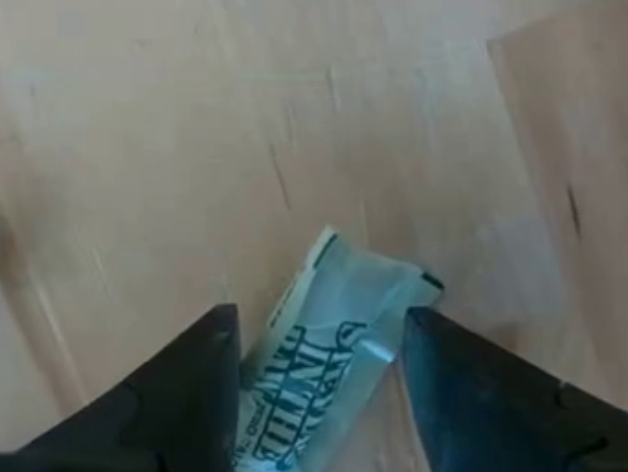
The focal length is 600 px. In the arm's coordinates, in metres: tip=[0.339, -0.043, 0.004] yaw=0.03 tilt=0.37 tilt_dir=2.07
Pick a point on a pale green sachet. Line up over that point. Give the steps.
Pale green sachet: pixel (322, 357)
Going straight down, the gripper lands at: (326, 331)
Gap right in the image ≈ 0.000 m
Gap up in the image ≈ -0.004 m
Image right, in the arm's axes = (cos(yaw), sin(yaw)) = (cos(0.03), sin(0.03)) = (1.000, 0.030)
Image up, in the arm's axes = (-sin(yaw), cos(yaw)) = (-0.030, 1.000)
Move = gap right × image right + gap up × image up = 0.000 × (1.000, 0.030) + (-0.004) × (-0.030, 1.000) = (0.000, -0.004) m
New position = tip + move = (0.339, -0.043) + (0.000, -0.004) = (0.339, -0.047) m
Distance to move = √(0.000² + (-0.004)²) = 0.004 m
Lined up before moving (within 0.02 m)? 0.004 < 0.02, so yes
